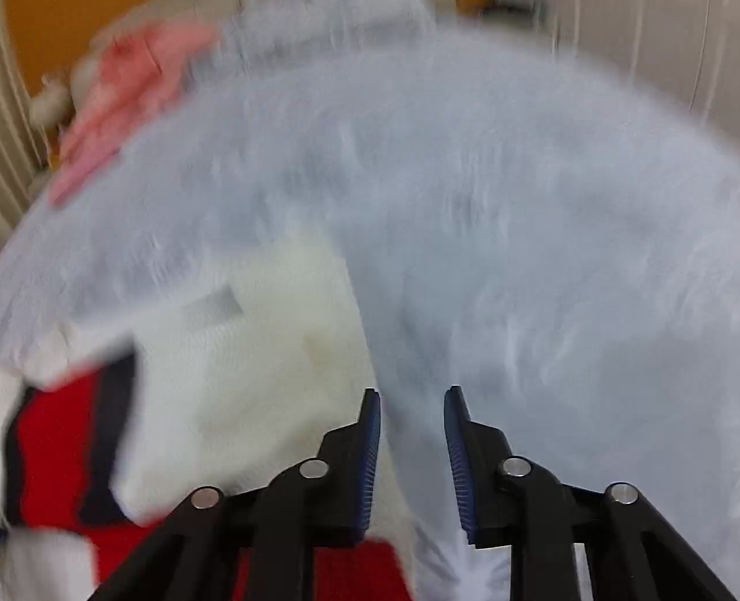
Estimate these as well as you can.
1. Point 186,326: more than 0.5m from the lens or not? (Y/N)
N
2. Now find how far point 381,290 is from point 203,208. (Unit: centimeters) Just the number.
24.6
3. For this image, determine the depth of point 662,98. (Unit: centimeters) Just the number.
43.0
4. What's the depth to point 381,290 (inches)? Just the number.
9.2
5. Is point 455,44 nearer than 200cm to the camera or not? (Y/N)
Y
